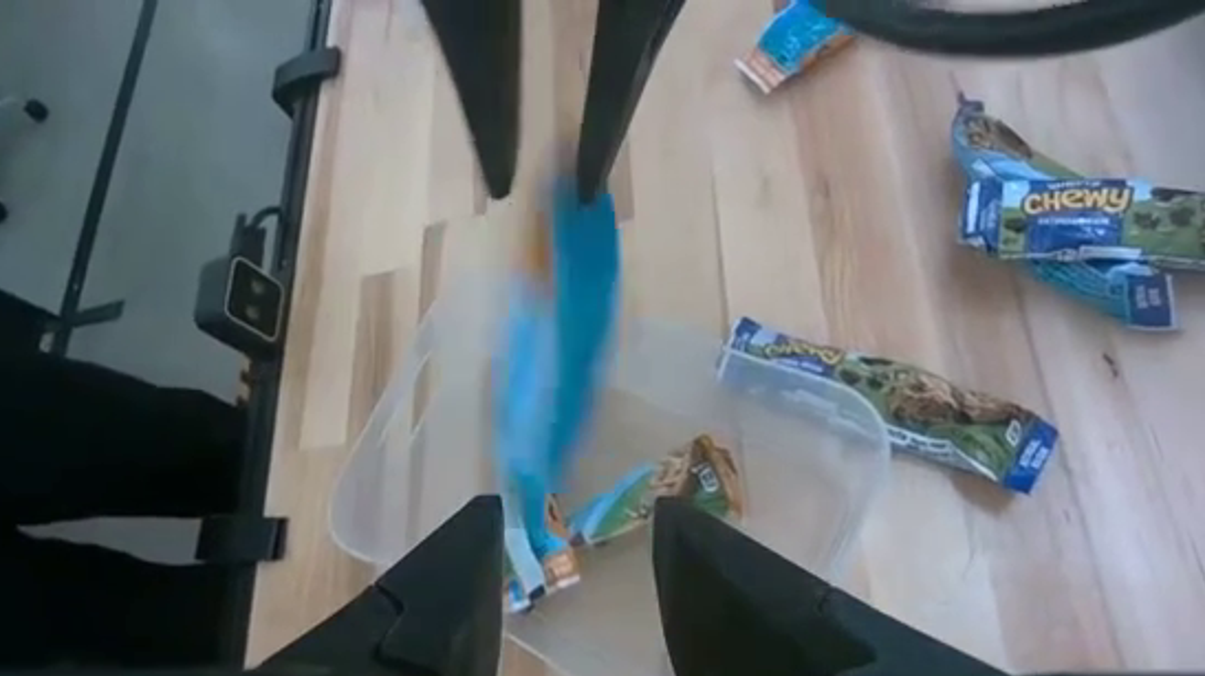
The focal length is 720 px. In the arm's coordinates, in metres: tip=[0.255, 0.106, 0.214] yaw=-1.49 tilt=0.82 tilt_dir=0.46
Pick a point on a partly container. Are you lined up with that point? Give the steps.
Partly container: pixel (800, 430)
Going straight down, the gripper lands at: (735, 634)
Error right in the image ≈ 0.039 m
Error up in the image ≈ 0.087 m
Image right, in the arm's axes = (cos(yaw), sin(yaw)) = (cos(-1.49), sin(-1.49)) = (0.081, -0.997)
Image up, in the arm's axes = (-sin(yaw), cos(yaw)) = (0.997, 0.081)
Move = error right × image right + error up × image up = 0.039 × (0.081, -0.997) + 0.087 × (0.997, 0.081) = (0.090, -0.032) m
Target = tip + move = (0.255, 0.106) + (0.090, -0.032) = (0.345, 0.074) m
Distance to move = √(0.090² + (-0.032)²) = 0.096 m
Lined up (within 0.02 m)? 0.096 ≥ 0.02, so no
